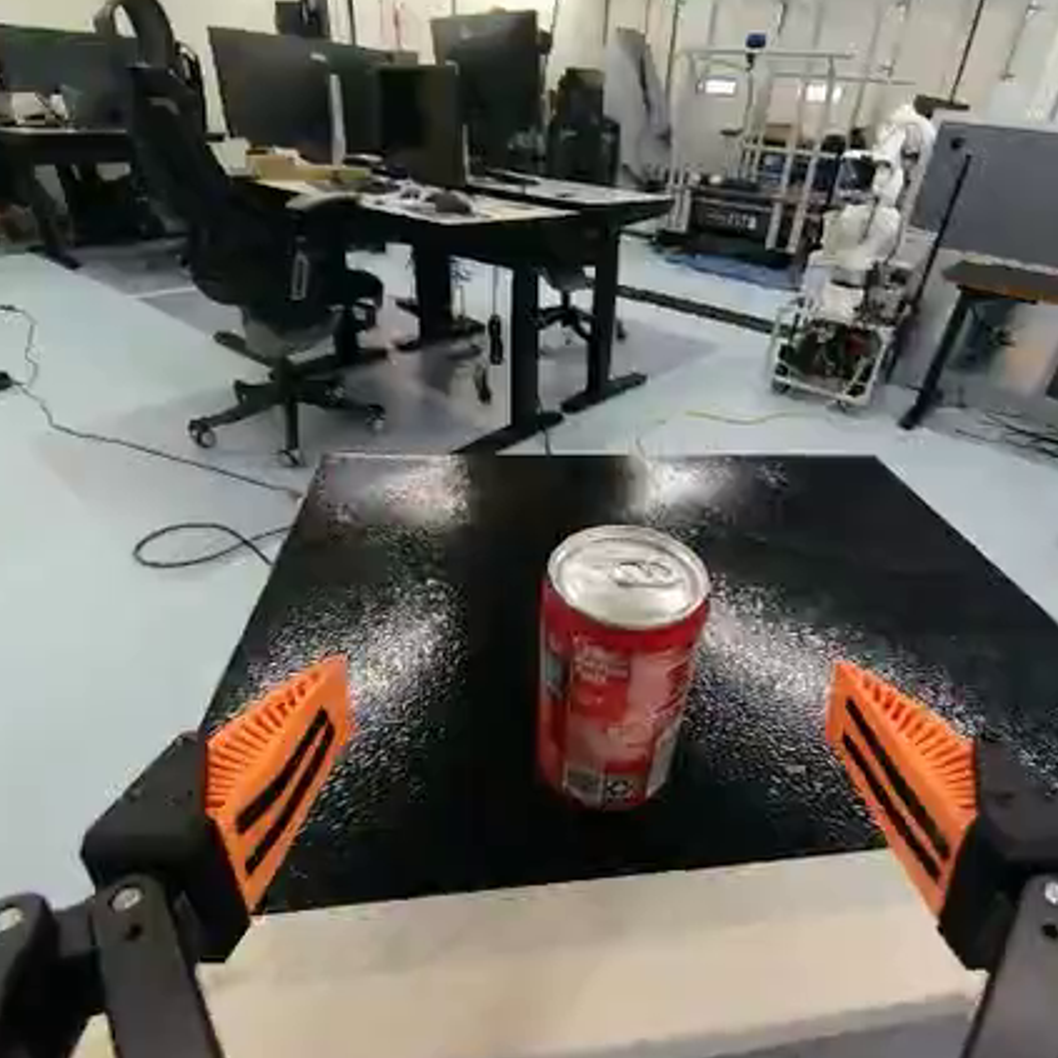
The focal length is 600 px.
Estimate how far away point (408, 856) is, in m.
0.221
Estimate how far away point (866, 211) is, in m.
2.360
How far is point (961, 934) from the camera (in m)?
0.116
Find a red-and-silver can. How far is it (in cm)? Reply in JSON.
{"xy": [624, 586], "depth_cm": 20.0}
